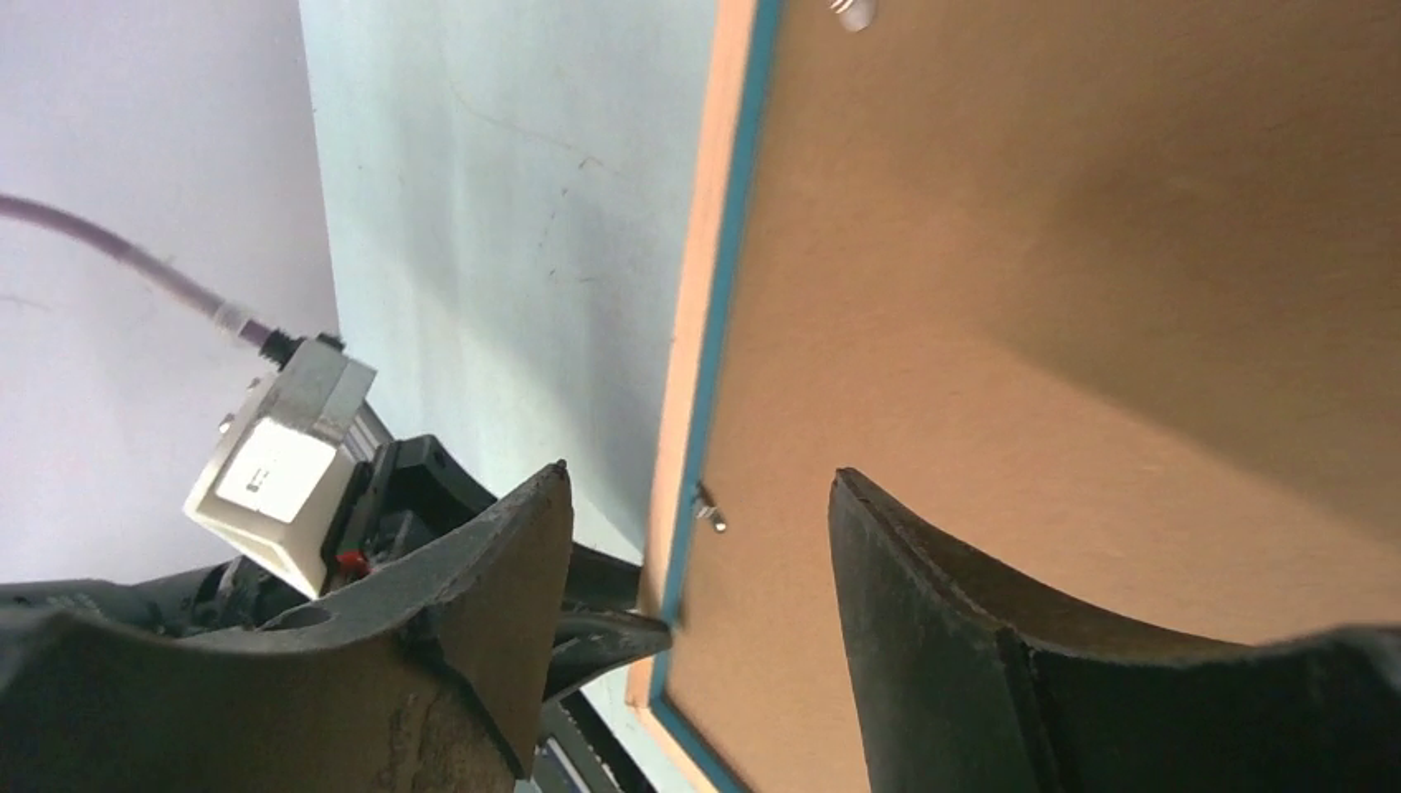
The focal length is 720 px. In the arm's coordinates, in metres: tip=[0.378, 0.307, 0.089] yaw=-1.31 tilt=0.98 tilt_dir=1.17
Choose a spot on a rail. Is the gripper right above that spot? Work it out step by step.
Rail: pixel (719, 248)
Where the gripper would land: (893, 401)
Error right in the picture: about -0.065 m
Error up in the picture: about 0.034 m
Picture right, in the arm's axes = (cos(yaw), sin(yaw)) = (cos(-1.31), sin(-1.31)) = (0.258, -0.966)
Picture up, in the arm's axes = (-sin(yaw), cos(yaw)) = (0.966, 0.258)
Move = error right * picture right + error up * picture up = -0.065 * (0.258, -0.966) + 0.034 * (0.966, 0.258) = (0.016, 0.072) m
Goal = tip + move = (0.378, 0.307) + (0.016, 0.072) = (0.394, 0.379) m
Distance to move = sqrt(0.016^2 + 0.072^2) = 0.074 m
Lined up (within 0.02 m)? 0.074 >= 0.02, so no
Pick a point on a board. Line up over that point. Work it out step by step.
Board: pixel (1074, 248)
Where the gripper would land: (893, 401)
Error right in the picture: about 0.040 m
Error up in the picture: about 0.046 m
Picture right, in the arm's axes = (cos(yaw), sin(yaw)) = (cos(-1.31), sin(-1.31)) = (0.258, -0.966)
Picture up, in the arm's axes = (-sin(yaw), cos(yaw)) = (0.966, 0.258)
Move = error right * picture right + error up * picture up = 0.040 * (0.258, -0.966) + 0.046 * (0.966, 0.258) = (0.055, -0.027) m
Goal = tip + move = (0.378, 0.307) + (0.055, -0.027) = (0.433, 0.280) m
Distance to move = sqrt(0.055^2 + (-0.027)^2) = 0.061 m
Already lined up (within 0.02 m)? 0.061 >= 0.02, so no
